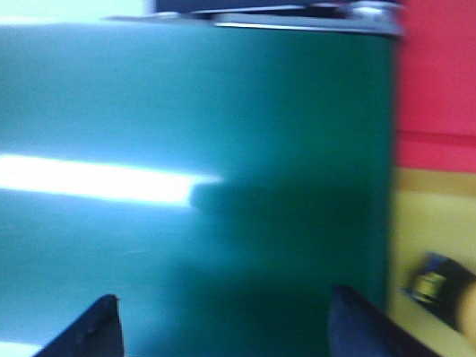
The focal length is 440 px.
Sorting the image centre and the red tray located at (453, 82) by x ascending, which comes first, the centre or the object?
the centre
To bring the red tray located at (453, 82) to the middle of the view, should the viewport pan left or right?
right
